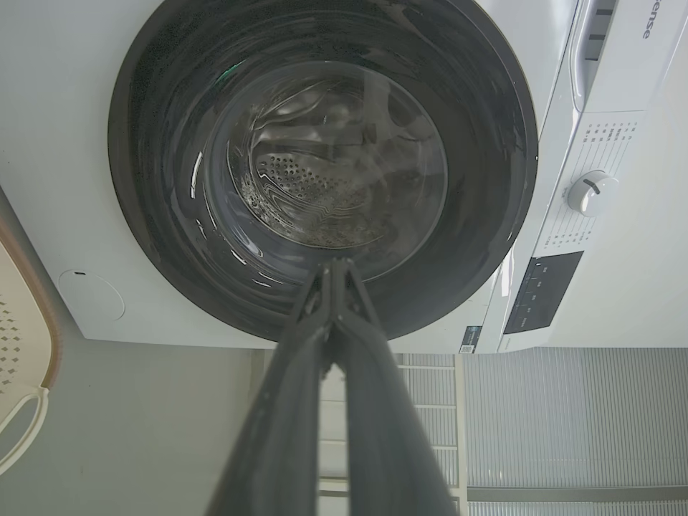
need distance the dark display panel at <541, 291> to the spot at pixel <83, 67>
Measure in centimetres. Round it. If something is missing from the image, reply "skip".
67 centimeters
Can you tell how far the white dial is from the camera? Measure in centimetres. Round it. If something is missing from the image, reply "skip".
43 centimeters
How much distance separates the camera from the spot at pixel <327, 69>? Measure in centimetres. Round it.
39 centimeters
